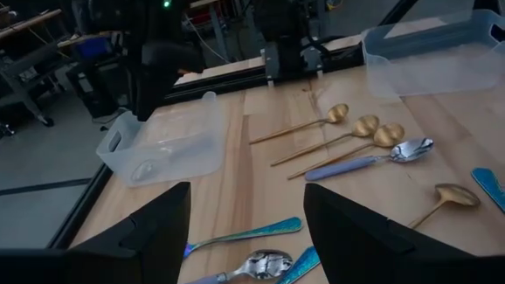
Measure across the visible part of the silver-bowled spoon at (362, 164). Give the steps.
Real span ≈ 15.7 cm
Endpoints: (312, 180), (432, 143)
Apparent span = √((432 - 312)² + (180 - 143)²) = 126 px
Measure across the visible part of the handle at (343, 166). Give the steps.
Real span ≈ 10.4 cm
Endpoints: (305, 178), (379, 157)
Apparent span = √((379 - 305)² + (178 - 157)²) = 77 px
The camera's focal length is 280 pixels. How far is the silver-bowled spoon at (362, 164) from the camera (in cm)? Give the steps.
Depth = focal length × real span / apparent span = 280 × 15.7 / 126 = 34.9 cm
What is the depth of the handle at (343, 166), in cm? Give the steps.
Depth = focal length × real span / apparent span = 280 × 10.4 / 77 = 37.8 cm
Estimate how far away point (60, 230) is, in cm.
42.3
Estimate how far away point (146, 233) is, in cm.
6.5
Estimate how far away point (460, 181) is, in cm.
32.7
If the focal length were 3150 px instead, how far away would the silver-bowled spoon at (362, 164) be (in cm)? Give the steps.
Depth = focal length × real span / apparent span = 3150 × 15.7 / 126 = 392.5 cm
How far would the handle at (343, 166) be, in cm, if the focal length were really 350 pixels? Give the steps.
Depth = focal length × real span / apparent span = 350 × 10.4 / 77 = 47.3 cm
